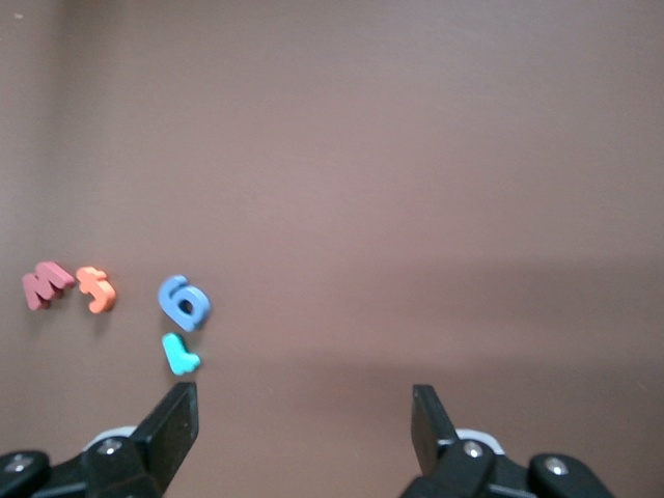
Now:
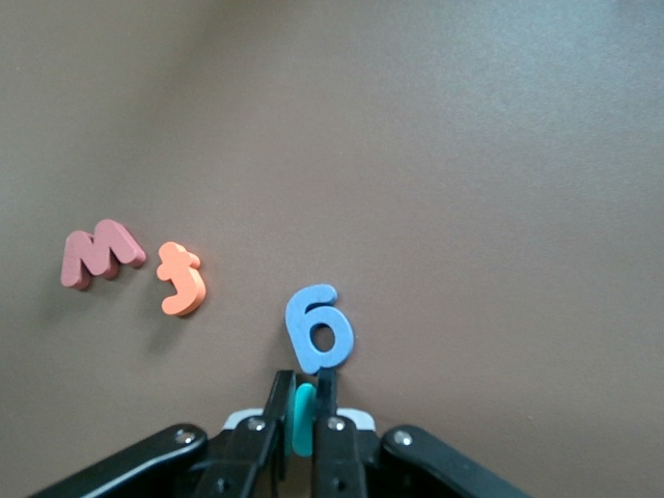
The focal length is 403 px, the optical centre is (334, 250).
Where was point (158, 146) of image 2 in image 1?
[56, 201]
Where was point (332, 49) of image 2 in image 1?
[147, 95]
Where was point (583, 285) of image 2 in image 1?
[342, 236]
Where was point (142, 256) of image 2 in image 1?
[71, 280]
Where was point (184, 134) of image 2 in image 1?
[69, 188]
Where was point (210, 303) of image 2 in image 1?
[120, 299]
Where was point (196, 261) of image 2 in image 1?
[102, 276]
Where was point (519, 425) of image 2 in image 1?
[314, 334]
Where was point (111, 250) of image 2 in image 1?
[50, 282]
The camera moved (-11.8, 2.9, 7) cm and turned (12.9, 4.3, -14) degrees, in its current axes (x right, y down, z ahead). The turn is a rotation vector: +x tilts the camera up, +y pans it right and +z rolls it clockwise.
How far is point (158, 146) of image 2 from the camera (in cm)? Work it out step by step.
In image 1: (56, 201)
Lens distortion: small
Without the rotation = (56, 201) rotated by (-12.9, -4.3, 14) degrees = (26, 219)
Disparity in x = 26 − 158 = -132 px
Pixels from centre = 26 − 334 = -308 px
Depth = (focal length × move right − pixels from centre × move ahead) / disparity = (403 × (-11.8) − (-308) × 7) / (-132) = (-4755.4 − (-2156)) / (-132) = -2599.4 / (-132) = 19.7 cm
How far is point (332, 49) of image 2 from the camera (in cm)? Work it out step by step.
In image 1: (147, 95)
Lens distortion: small
Without the rotation = (147, 95) rotated by (-12.9, -4.3, 14) degrees = (155, 146)
Disparity in x = 155 − 332 = -177 px
Pixels from centre = 155 − 334 = -179 px
Depth = (focal length × move right − pixels from centre × move ahead) / disparity = (403 × (-11.8) − (-179) × 7) / (-177) = (-4755.4 − (-1253)) / (-177) = -3502.4 / (-177) = 19.8 cm
